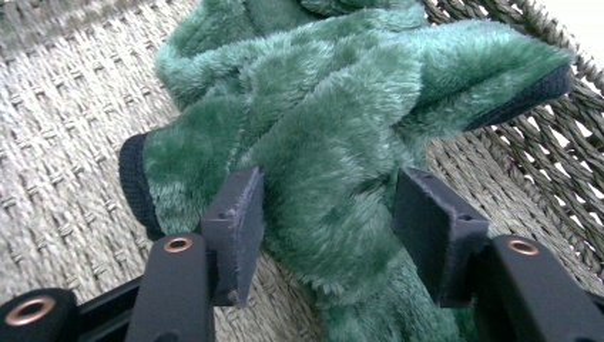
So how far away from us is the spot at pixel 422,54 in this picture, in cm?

I'd say 10.1 cm.

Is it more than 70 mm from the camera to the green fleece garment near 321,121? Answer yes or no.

Yes.

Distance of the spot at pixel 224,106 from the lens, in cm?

The spot at pixel 224,106 sits about 11.8 cm away.

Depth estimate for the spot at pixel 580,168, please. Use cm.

That's 13.6 cm.

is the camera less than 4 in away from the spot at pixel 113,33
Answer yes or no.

No.

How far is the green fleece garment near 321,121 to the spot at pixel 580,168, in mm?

I'd say 121 mm.

